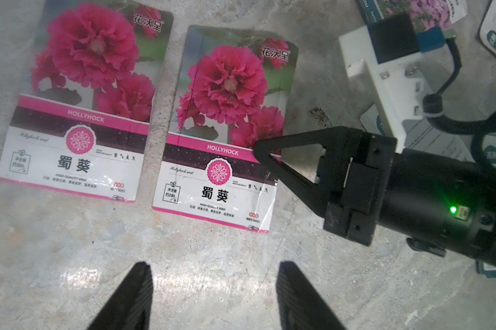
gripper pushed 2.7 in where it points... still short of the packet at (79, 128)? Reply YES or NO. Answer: YES
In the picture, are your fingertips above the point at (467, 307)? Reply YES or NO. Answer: YES
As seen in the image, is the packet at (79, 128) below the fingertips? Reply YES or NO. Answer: NO
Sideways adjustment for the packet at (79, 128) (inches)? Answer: 5 in left
